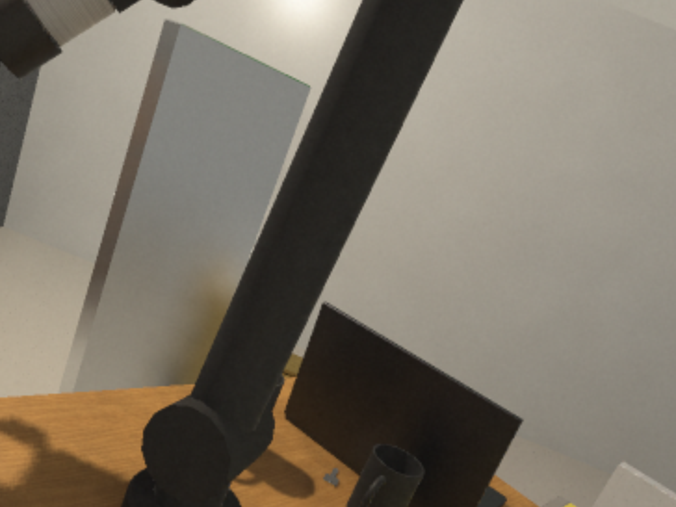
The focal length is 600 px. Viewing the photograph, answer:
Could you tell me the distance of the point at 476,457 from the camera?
2.406ft

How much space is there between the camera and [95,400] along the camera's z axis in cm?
75.1

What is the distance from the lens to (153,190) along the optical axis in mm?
1486

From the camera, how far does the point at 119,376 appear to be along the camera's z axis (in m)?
1.63

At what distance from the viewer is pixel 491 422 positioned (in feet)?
2.37

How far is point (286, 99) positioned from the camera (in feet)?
5.52
